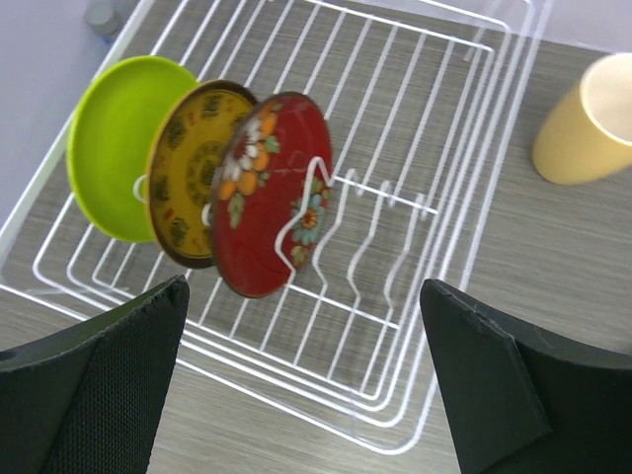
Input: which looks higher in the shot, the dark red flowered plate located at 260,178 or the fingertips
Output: In the shot, the dark red flowered plate located at 260,178 appears higher than the fingertips.
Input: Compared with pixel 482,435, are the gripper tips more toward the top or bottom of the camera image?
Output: The gripper tips are nearer the top of the camera image than pixel 482,435.
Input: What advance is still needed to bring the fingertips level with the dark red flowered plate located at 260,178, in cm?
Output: The dark red flowered plate located at 260,178: 12.4 cm.
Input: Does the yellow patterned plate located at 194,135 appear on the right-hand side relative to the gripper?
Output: No.
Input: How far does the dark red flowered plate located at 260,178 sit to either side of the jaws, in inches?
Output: Estimate: 1.4 in to the left.
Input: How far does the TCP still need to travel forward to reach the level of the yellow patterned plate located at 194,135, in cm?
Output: 16.5 cm or so.
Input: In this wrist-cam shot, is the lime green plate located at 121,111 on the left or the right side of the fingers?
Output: I'd say left.
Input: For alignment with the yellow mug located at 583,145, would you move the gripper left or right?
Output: Hmm, right.
